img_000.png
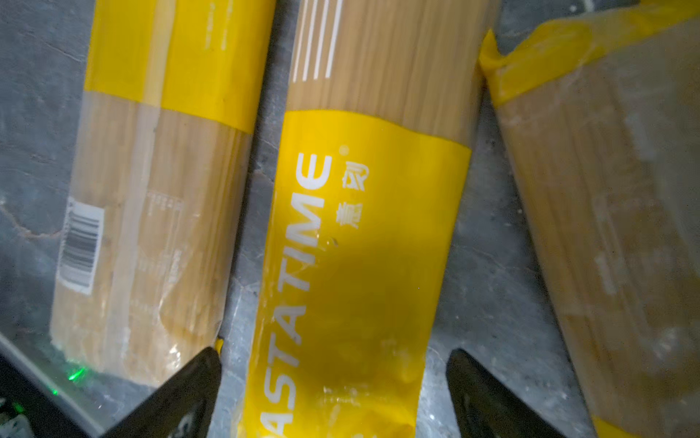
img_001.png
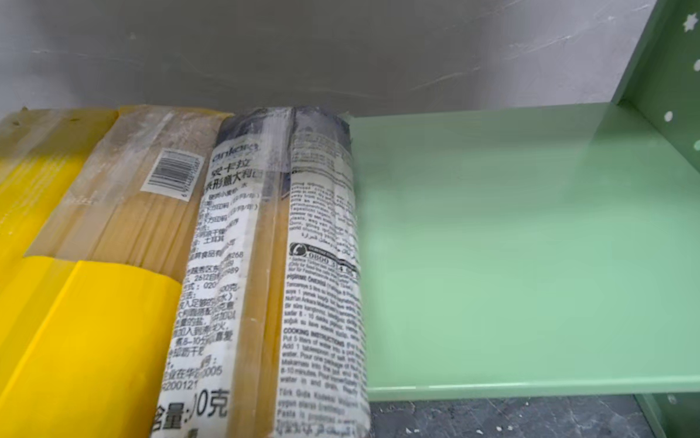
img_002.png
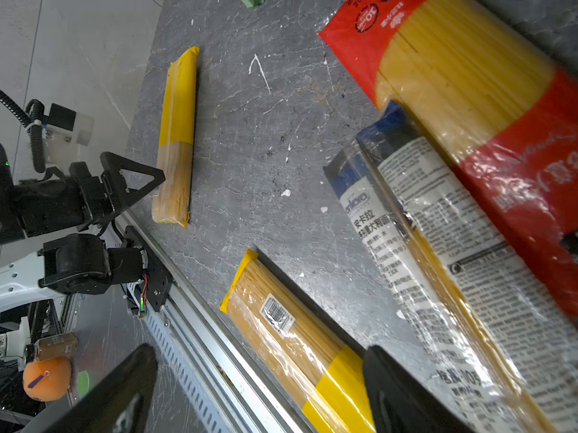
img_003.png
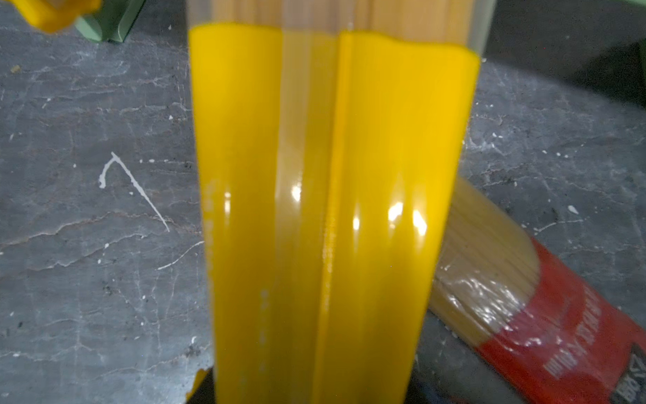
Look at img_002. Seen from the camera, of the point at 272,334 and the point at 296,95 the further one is the point at 296,95.
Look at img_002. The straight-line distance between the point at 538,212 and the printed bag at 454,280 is 5.8 cm.
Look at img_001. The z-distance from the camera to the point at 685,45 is 25.4 cm.
